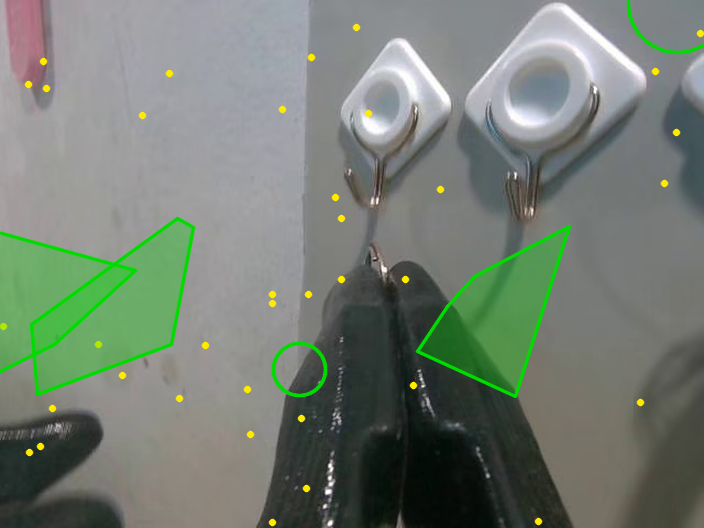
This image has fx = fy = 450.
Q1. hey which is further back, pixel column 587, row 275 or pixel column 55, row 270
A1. pixel column 55, row 270

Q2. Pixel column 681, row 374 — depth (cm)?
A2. approximately 11.8cm

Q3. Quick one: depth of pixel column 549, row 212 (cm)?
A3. approximately 13.9cm

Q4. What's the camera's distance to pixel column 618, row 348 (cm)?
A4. approximately 12.7cm

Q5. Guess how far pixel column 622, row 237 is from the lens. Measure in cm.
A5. approximately 12.6cm

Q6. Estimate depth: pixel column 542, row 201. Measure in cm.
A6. approximately 14.0cm

